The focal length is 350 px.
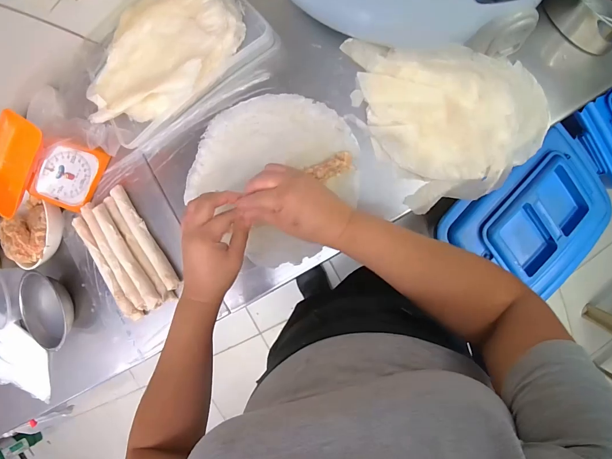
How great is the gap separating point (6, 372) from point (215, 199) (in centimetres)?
83.3

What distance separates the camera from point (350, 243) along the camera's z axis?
1.248 feet

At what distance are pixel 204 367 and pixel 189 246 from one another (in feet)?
0.480

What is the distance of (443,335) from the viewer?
346 millimetres

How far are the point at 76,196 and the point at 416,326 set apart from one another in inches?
23.22

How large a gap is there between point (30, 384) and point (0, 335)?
0.155m

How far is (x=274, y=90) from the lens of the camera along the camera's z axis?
491mm

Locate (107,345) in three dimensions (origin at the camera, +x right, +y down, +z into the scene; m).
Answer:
(-0.384, 0.221, 0.581)

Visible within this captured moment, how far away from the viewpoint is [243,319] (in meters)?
1.434

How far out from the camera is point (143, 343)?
0.569 m

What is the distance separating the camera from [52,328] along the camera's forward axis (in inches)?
20.76

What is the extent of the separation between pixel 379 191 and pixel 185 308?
0.293 metres

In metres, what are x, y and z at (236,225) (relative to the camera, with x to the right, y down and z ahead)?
(-0.082, -0.005, 0.412)

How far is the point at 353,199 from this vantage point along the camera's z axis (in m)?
0.480

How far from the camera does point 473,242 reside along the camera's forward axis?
0.691 meters

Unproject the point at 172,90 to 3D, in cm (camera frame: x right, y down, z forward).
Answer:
(-18.8, -21.2, 47.0)

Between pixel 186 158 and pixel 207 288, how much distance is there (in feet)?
0.788

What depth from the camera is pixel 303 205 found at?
37.4 cm
